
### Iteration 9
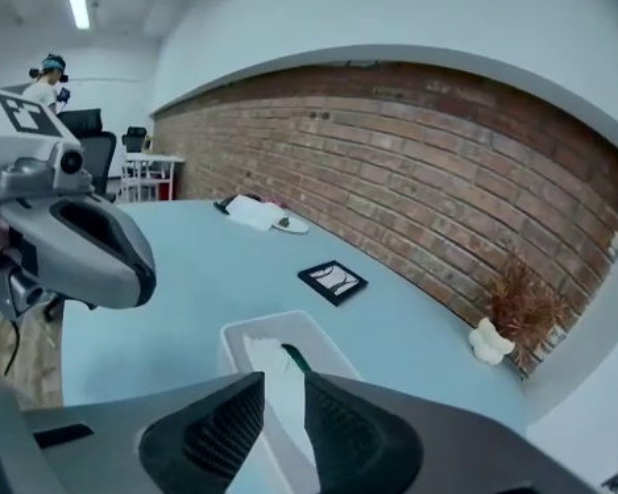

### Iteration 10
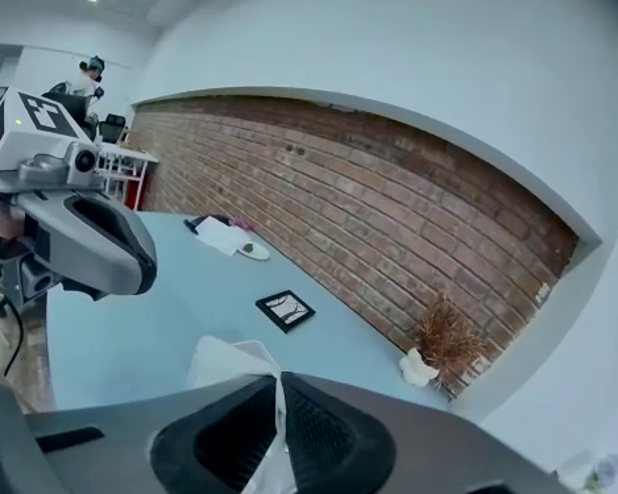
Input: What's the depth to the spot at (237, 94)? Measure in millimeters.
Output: 1029
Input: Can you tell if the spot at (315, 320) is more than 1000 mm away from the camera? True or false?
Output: False
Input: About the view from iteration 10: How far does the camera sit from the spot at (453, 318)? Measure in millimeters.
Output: 458
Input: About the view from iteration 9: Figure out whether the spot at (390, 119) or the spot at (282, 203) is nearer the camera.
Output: spot at (390, 119)
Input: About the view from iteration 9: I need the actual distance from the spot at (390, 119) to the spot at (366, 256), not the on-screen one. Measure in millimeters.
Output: 484
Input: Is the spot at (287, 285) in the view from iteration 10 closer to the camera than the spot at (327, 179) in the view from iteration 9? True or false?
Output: True
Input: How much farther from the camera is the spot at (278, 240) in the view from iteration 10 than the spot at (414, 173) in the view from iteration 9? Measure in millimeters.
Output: 320
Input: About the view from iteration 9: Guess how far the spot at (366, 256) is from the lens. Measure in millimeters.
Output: 716
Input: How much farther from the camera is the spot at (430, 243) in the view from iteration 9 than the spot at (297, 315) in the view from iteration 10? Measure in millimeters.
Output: 79
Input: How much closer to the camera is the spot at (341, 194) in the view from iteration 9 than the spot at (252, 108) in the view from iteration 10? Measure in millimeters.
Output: 263
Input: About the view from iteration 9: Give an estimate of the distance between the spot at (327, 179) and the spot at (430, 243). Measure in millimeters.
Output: 455
